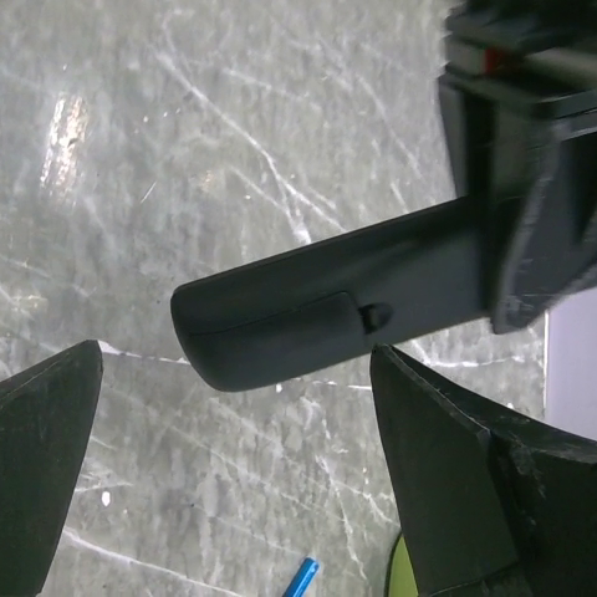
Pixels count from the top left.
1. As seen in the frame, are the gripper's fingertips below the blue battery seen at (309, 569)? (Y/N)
N
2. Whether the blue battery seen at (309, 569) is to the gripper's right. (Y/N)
Y
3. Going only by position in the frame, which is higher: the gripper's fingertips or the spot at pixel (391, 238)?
the spot at pixel (391, 238)
